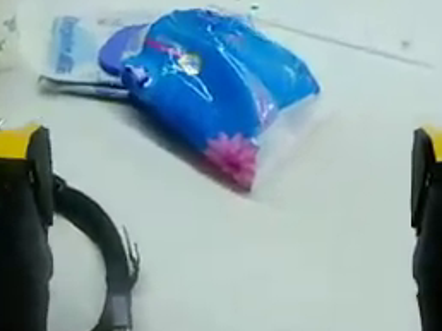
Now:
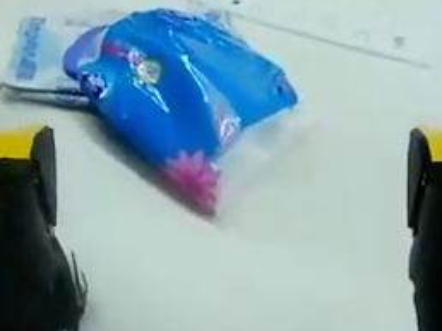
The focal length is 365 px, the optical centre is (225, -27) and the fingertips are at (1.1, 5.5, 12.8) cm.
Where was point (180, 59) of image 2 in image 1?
[220, 51]
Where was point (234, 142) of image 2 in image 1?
[270, 124]
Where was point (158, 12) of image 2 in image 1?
[196, 12]
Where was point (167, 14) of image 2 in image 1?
[204, 13]
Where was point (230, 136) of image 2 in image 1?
[268, 116]
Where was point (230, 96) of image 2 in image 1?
[267, 83]
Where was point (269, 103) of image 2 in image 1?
[298, 91]
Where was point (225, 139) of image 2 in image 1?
[264, 119]
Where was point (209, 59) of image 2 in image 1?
[246, 51]
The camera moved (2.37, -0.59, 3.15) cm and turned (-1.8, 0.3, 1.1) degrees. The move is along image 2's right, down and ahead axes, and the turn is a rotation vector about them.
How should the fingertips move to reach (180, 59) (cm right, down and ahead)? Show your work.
Same point in image 1: (220, 51)
Lens distortion: small
With the camera's turn undone = (220, 51) rotated by (1.8, -0.3, -1.1) degrees = (220, 39)
Parallax in x = 220 - 180 = 40 px
Pixels from centre = 220 - 225 = -5 px
Depth = (focal length * move right - pixels from centre * move ahead) / parallax = (365 * 2.37 - (-5) * 3.15) / 40 = (865.05 - (-15.75)) / 40 = 880.8 / 40 = 22.0 cm
Right of the camera = (x - centre x) * depth / focal length = (180 - 225) * 22.0 / 365 = -2.7 cm
Down from the camera = (y - centre y) * depth / focal length = (59 - (-27)) * 22.0 / 365 = 5.2 cm
Offset = (right, down, depth) - fingertips = (-2.7, 5.2, 22.0) - (1.1, 5.5, 12.8) = (-3.8, -0.3, 9.2) cm
Is that point where the fingertips would close? no
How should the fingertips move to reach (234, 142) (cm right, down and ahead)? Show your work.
Same point in image 1: (270, 124)
Lens distortion: too large to triangulate
Estimated depth: about 17.5 cm
Right of the camera: about 0.5 cm
Down from the camera: about 8.8 cm
Offset = (right, down, depth) - fingertips = (0.5, 8.8, 17.5) - (1.1, 5.5, 12.8) = (-0.6, 3.3, 4.7) cm
Is that point where the fingertips would close? no
